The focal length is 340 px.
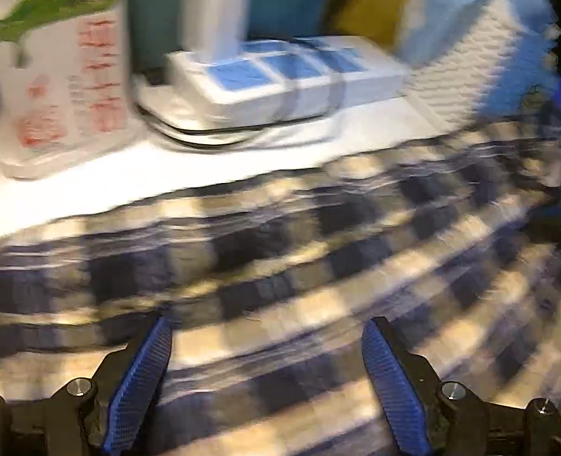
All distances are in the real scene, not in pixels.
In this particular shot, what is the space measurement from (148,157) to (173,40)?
0.250 ft

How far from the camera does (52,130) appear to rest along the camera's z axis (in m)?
0.116

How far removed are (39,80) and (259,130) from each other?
0.117 metres

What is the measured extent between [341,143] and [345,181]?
2.16 inches

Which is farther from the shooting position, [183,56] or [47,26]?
[183,56]

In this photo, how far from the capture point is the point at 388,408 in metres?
0.087

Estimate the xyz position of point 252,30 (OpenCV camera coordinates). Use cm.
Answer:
(-1.6, -12.5, 18.8)

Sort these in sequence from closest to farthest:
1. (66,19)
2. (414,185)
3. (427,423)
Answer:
(427,423) → (66,19) → (414,185)

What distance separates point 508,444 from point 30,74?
19.2 centimetres

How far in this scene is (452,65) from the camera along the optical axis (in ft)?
0.677

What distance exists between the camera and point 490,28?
0.165 metres

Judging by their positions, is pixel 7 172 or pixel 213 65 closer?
pixel 7 172

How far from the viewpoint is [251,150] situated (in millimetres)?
178

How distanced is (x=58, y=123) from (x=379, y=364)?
154mm

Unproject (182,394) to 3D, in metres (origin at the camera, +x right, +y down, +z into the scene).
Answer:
(-0.031, 0.053, 0.095)

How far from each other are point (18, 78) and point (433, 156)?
207mm

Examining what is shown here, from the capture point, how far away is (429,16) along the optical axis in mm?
195

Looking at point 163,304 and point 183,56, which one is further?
point 183,56

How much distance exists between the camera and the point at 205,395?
3.77 inches

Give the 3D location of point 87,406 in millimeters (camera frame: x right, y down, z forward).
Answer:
(-47, 44, 65)

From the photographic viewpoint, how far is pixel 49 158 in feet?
0.407

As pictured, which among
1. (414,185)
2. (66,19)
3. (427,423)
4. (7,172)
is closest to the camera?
(427,423)

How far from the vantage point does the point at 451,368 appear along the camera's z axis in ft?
0.377
